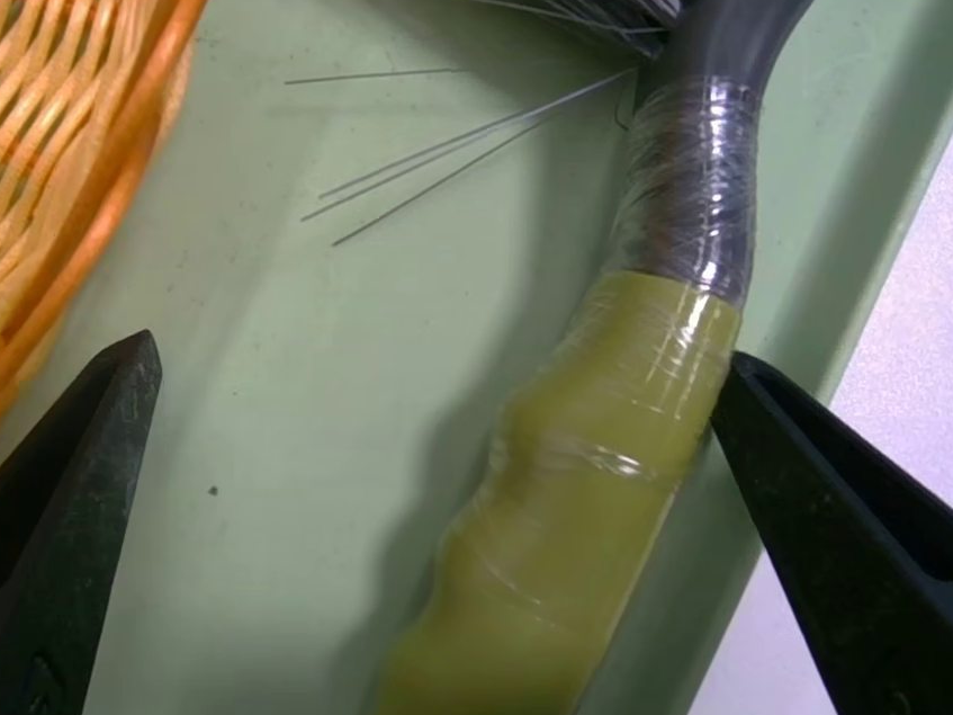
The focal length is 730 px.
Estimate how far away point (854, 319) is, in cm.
12.5
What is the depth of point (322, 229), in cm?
12.6
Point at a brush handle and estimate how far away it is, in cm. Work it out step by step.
Location: (560, 512)
Edges: (544, 363), (705, 434)
Size in pixels = √((705 - 544)² + (434 - 363)²) = 176 px
True size ≈ 2.4 cm
Distance = focal length × true size / size in pixels = 730 × 2.4 / 176 = 10.0 cm
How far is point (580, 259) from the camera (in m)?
0.127
